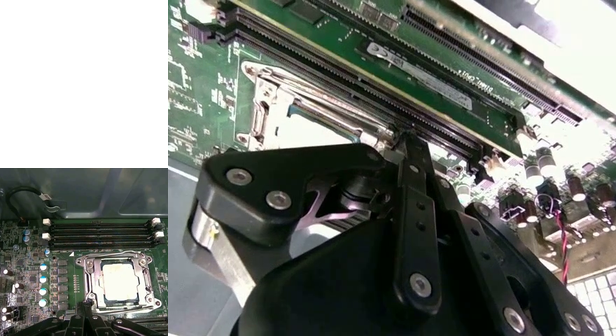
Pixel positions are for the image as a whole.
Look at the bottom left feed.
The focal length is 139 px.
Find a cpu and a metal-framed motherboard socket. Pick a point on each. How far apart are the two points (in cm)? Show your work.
Cpu: at (120, 281), depth ~ 17.0 cm
Metal-framed motherboard socket: at (91, 280), depth ~ 17.1 cm
Offset in the image plane ~ 3.5 cm
Depth offset = 17.1 - 17.0 = 0.1 cm
Total distance = sqrt(offset in the image plane**2 + depth offset**2) = sqrt(3.5**2 + 0.1**2) = 3.5 cm
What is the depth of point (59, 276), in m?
0.17
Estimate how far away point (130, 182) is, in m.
0.14
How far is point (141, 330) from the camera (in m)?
0.09
